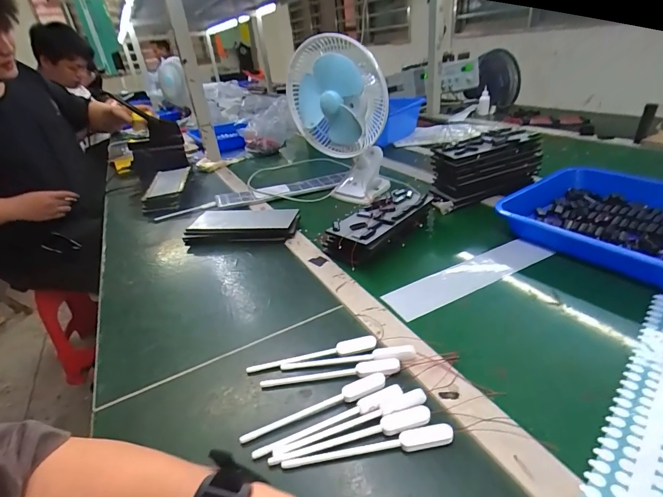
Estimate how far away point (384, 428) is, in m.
0.312
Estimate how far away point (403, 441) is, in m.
0.303
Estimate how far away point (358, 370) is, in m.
0.376
